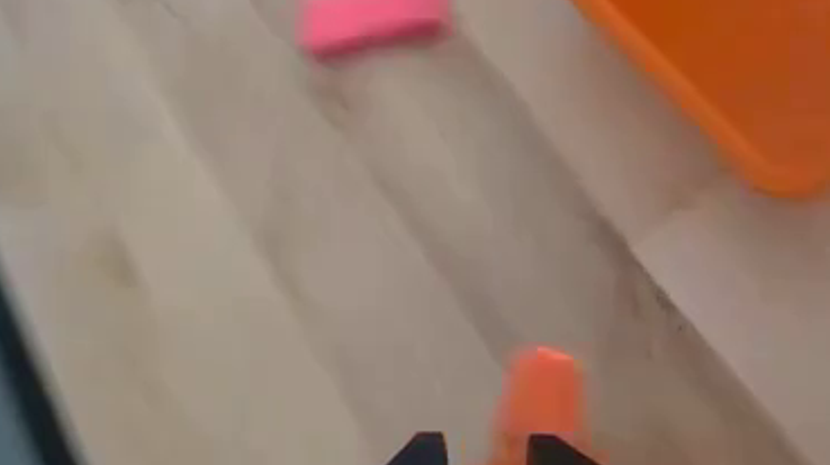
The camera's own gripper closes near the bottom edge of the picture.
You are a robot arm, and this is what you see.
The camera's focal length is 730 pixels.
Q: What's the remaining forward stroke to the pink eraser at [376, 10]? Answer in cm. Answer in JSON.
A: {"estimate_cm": 15.9}
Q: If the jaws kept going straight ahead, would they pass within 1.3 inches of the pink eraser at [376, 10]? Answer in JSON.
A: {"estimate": false}
